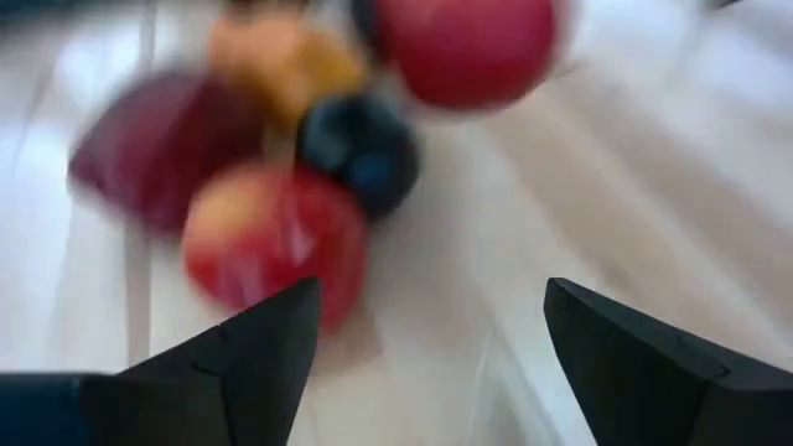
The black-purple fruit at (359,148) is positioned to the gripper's left.
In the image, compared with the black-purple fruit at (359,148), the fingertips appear lower.
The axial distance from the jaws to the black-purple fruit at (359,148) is 0.060m.
